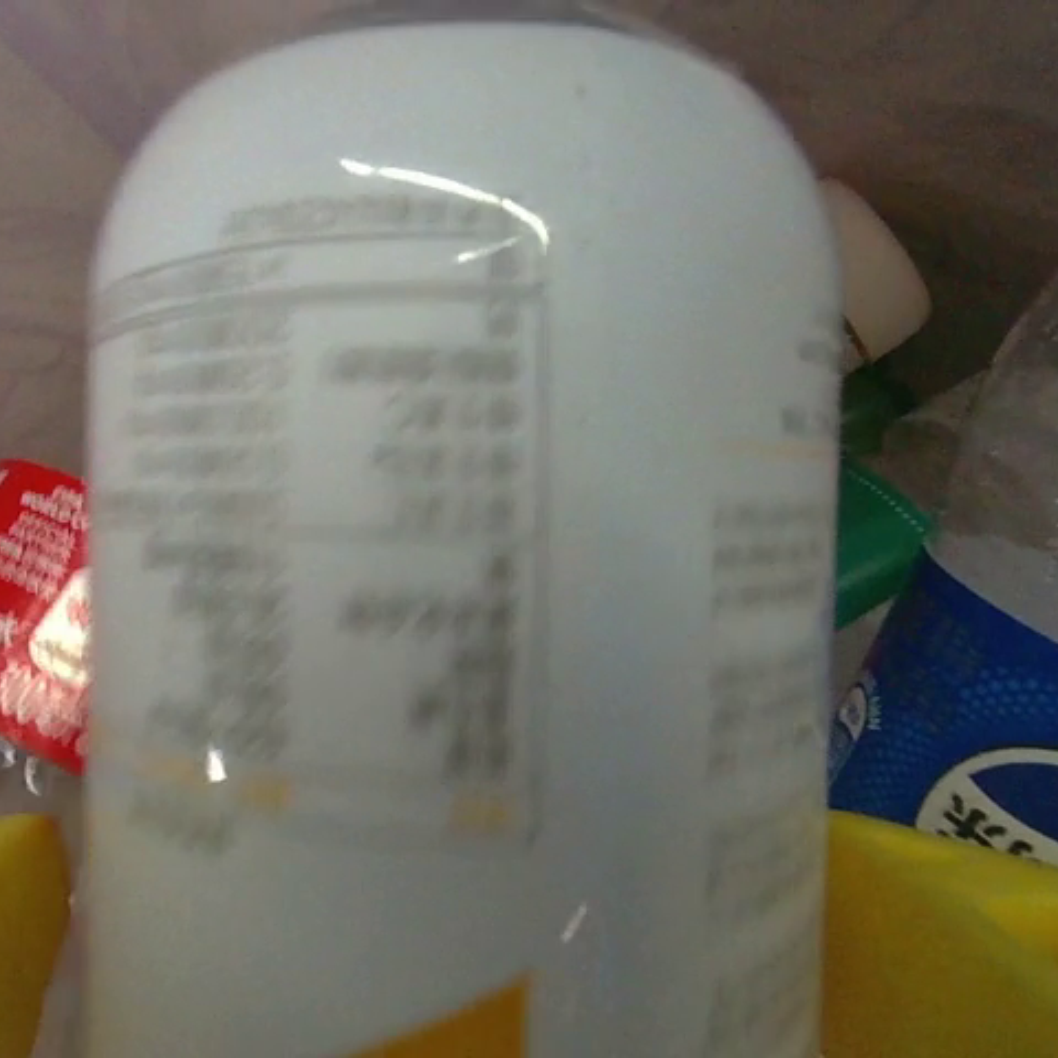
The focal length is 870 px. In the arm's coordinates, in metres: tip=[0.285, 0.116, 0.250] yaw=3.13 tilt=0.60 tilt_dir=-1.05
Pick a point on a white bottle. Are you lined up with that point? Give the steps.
White bottle: pixel (450, 552)
Spot straight below the gripper: (421, 858)
Offset right in the image ~ 0.014 m
Offset up in the image ~ 0.032 m
Image right, in the arm's axes = (cos(yaw), sin(yaw)) = (cos(3.13), sin(3.13)) = (-1.000, 0.012)
Image up, in the arm's axes = (-sin(yaw), cos(yaw)) = (-0.012, -1.000)
Move = offset right * image right + offset up * image up = 0.014 * (-1.000, 0.012) + 0.032 * (-0.012, -1.000) = (-0.014, -0.032) m
Goal = tip + move = (0.285, 0.116) + (-0.014, -0.032) = (0.271, 0.084) m
Length of the move = sqrt((-0.014)**2 + (-0.032)**2) = 0.035 m
Lined up (within 0.02 m)? 0.035 >= 0.02, so no
